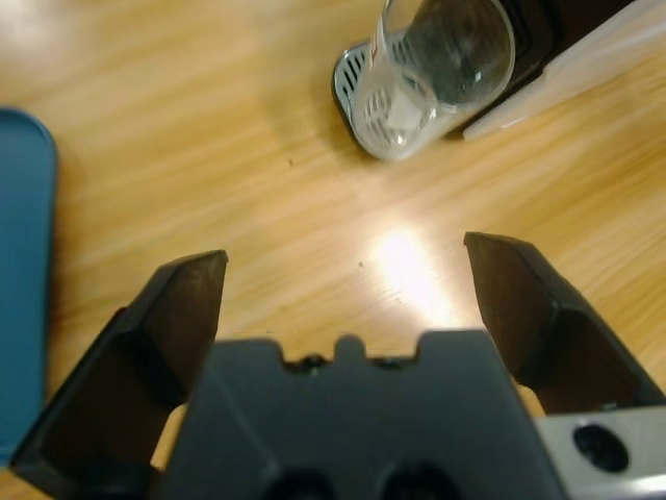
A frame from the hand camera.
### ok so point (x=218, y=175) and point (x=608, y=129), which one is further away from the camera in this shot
point (x=608, y=129)

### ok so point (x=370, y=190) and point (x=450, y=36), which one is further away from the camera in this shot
point (x=370, y=190)

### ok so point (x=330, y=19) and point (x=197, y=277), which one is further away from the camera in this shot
point (x=330, y=19)

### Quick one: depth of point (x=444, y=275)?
0.273 m

